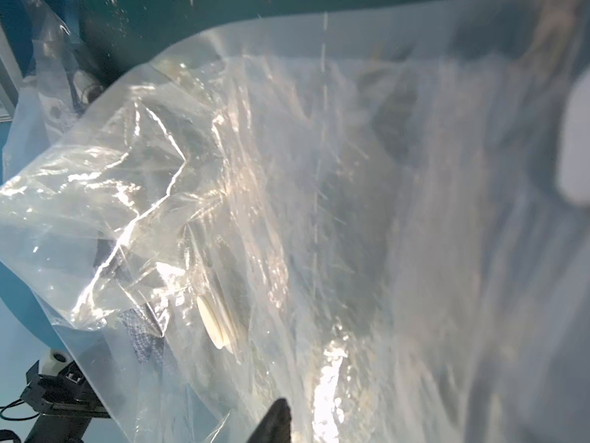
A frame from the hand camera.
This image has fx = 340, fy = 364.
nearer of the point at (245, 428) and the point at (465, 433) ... the point at (465, 433)
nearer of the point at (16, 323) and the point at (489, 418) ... the point at (489, 418)
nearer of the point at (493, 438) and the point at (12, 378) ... the point at (493, 438)
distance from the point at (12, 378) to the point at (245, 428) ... 532 mm
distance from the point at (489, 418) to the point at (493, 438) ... 6 mm
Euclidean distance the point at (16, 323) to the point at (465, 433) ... 729 mm
